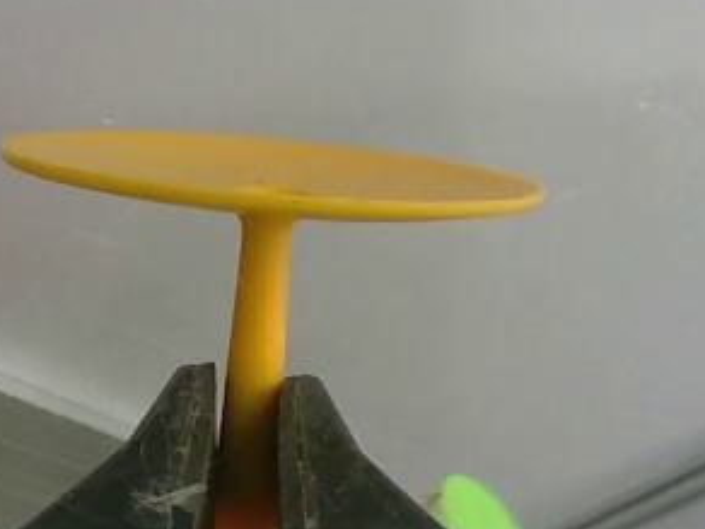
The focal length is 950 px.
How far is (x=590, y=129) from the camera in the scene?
636mm

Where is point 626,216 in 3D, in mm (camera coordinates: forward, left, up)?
(701, -194, 34)

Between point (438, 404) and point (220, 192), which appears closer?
point (220, 192)

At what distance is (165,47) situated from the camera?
0.533m

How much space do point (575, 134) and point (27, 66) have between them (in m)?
0.348

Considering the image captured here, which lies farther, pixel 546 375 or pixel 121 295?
pixel 546 375

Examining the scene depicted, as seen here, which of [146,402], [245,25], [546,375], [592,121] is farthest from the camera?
[546,375]

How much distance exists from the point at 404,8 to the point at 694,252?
331mm

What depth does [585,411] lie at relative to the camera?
2.894 feet

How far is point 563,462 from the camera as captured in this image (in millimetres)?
943

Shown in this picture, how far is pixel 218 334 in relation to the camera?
71.9 cm

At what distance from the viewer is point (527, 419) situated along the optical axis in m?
0.877

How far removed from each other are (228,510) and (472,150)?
52.5 centimetres

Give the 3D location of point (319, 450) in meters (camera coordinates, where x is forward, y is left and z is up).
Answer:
(0.108, 0.004, -0.021)

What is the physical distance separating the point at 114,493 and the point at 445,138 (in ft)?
1.785

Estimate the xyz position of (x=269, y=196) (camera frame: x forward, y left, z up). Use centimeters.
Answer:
(12.4, 1.1, 0.9)

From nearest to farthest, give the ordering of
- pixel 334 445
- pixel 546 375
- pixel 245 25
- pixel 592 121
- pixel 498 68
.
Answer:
pixel 334 445 < pixel 245 25 < pixel 498 68 < pixel 592 121 < pixel 546 375

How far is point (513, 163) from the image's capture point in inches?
25.38

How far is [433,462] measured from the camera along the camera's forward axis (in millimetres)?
905

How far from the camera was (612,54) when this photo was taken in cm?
59.5

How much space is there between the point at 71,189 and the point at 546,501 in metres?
0.626

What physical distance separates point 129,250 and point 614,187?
338 millimetres
